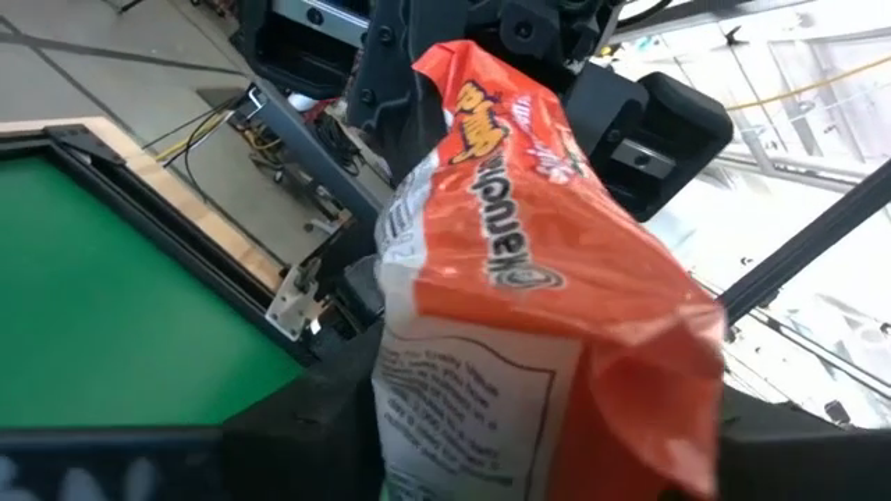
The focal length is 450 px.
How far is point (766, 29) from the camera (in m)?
2.789
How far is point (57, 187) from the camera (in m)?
0.446
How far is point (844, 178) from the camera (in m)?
3.045
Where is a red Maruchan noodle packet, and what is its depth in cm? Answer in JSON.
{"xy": [546, 380], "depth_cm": 5.7}
